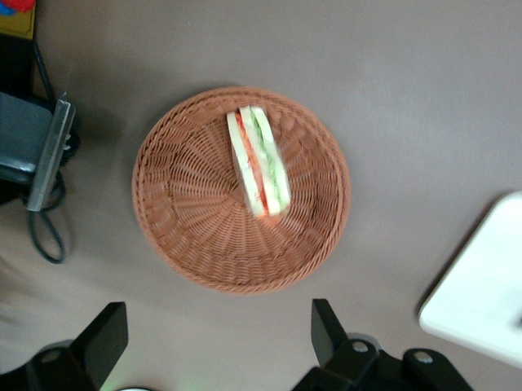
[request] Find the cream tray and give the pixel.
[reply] (481, 302)
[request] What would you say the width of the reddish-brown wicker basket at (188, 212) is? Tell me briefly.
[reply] The real-world width of the reddish-brown wicker basket at (188, 212) is close to 28.8 cm.
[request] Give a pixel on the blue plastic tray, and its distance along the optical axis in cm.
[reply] I don't see the blue plastic tray anywhere in the frame.
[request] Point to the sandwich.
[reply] (258, 161)
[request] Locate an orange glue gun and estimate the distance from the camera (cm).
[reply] This image doesn't seem to have an orange glue gun in it.
